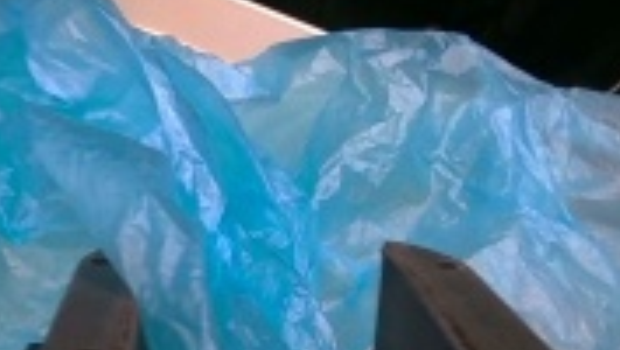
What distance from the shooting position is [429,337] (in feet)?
0.28

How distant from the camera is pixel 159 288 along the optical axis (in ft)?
0.29

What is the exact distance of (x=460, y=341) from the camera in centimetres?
8.1

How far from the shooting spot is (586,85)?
6.698ft

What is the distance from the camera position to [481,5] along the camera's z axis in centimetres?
216.7

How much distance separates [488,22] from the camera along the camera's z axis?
2.17 meters

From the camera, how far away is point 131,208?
93 millimetres

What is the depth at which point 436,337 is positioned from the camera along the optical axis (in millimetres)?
85

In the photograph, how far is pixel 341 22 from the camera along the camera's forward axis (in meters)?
1.68
